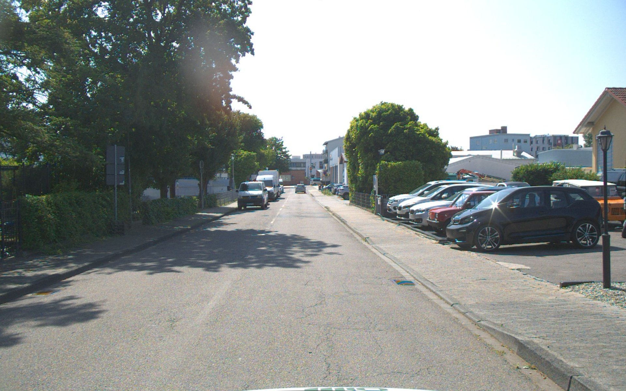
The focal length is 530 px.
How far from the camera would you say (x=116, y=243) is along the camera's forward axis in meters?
15.6

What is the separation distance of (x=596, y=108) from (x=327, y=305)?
3249cm

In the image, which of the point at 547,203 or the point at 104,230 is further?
the point at 104,230

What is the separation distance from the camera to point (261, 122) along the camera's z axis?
78857 mm

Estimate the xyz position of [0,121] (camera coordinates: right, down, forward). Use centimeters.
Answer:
(-711, -152, 1178)

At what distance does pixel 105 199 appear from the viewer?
18.1m

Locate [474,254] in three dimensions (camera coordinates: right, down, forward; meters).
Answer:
(3.64, 1.38, 12.21)

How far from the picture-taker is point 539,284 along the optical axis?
8.53 m

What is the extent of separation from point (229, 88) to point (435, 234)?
1228 centimetres

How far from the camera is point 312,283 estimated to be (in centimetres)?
893

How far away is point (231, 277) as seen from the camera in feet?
30.9

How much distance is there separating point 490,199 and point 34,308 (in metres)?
11.5

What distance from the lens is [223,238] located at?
17114 millimetres

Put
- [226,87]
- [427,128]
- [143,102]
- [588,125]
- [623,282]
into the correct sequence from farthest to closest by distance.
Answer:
[588,125] > [427,128] > [226,87] > [143,102] > [623,282]

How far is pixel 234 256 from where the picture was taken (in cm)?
1242

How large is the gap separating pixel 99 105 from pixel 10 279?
428 inches

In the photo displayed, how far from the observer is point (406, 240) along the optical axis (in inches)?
634

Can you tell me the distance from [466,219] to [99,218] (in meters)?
11.8

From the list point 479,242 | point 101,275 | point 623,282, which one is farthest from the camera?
point 479,242

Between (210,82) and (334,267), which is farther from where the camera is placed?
(210,82)

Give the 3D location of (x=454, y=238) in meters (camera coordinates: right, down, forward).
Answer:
(3.66, 1.19, 14.16)

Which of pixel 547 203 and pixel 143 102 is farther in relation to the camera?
pixel 143 102

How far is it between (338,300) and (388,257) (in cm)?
501
